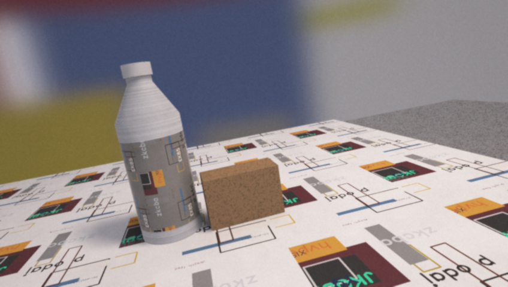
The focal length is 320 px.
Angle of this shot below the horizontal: 12 deg
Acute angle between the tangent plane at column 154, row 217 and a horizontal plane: 90 deg
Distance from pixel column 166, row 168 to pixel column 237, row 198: 8.4 centimetres
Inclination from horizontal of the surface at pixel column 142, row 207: 90 deg
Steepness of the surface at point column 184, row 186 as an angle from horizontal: 90 deg
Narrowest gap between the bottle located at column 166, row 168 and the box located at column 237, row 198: 0.8 centimetres
